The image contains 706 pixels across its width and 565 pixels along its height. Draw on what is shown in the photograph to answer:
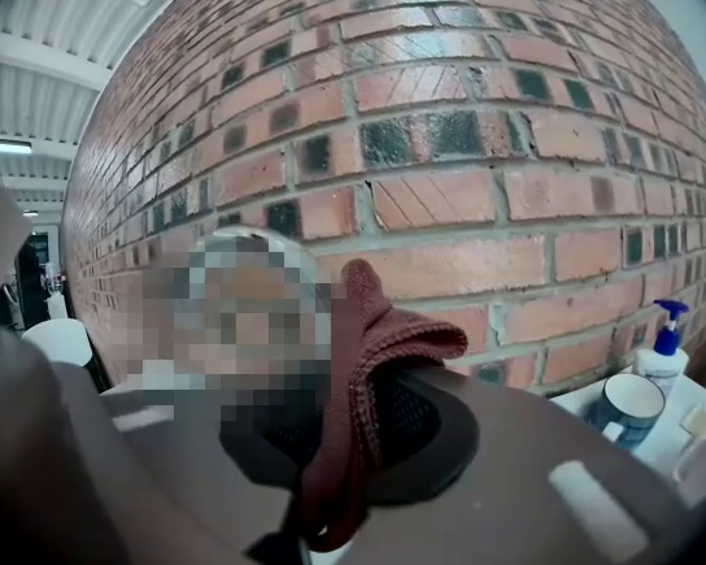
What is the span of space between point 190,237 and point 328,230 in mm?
225

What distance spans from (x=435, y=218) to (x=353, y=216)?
7.6 cm

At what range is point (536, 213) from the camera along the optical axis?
0.442 ft

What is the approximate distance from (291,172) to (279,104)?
0.307 ft

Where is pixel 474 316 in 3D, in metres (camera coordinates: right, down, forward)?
(0.115, 0.035, 0.170)

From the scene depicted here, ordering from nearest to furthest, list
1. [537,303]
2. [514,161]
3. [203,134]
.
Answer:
[514,161] < [537,303] < [203,134]

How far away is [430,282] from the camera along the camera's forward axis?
17.4 centimetres

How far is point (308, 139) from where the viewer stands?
0.170 m

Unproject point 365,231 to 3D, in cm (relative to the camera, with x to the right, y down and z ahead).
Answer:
(1.1, -4.7, 17.9)

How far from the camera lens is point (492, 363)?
17.4 cm

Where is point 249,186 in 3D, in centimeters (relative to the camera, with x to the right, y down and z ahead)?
(-12.2, -10.9, 19.7)

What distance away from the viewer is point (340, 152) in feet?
0.546

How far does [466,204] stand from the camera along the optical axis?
0.151 m

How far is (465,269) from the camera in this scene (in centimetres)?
16.4

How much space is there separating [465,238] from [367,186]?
10.2 centimetres

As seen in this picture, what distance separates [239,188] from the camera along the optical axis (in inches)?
7.93

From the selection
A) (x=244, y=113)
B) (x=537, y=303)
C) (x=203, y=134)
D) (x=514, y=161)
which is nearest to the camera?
(x=514, y=161)

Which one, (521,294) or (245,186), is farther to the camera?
(245,186)

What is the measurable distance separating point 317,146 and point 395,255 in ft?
0.448

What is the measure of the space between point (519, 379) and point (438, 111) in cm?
29.4

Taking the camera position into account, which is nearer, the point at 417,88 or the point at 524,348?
the point at 417,88

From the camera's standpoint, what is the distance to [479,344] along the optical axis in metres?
0.174

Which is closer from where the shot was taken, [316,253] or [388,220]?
[388,220]
